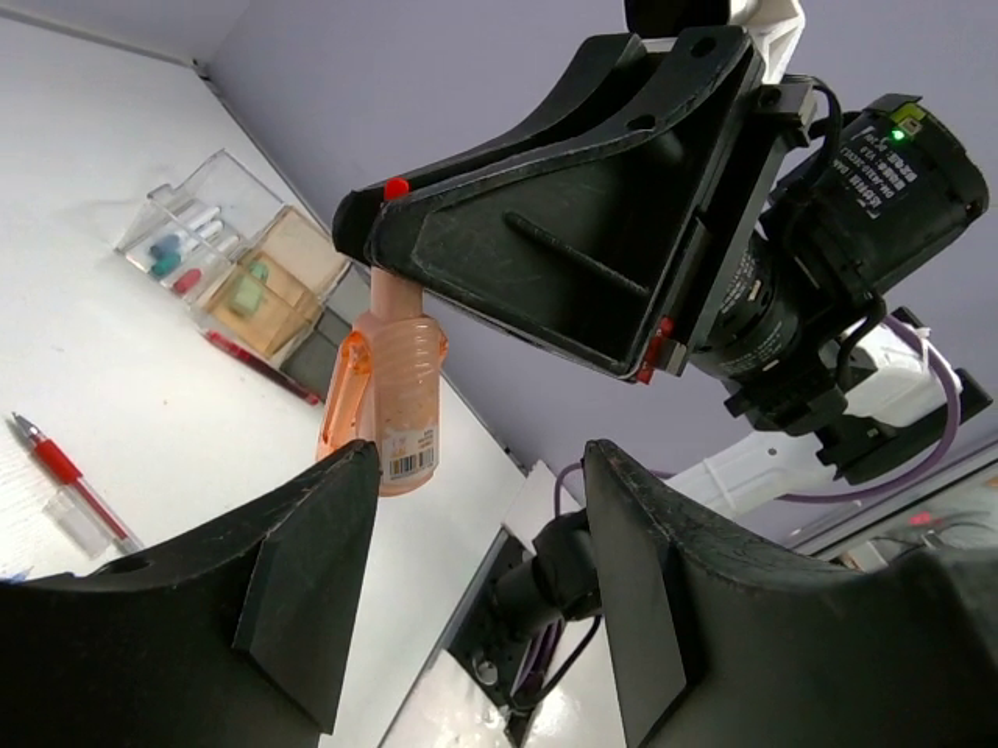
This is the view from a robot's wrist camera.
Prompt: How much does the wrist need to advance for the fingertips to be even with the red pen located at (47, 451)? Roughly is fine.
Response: ~4 inches

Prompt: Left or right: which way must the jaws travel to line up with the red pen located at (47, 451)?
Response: left

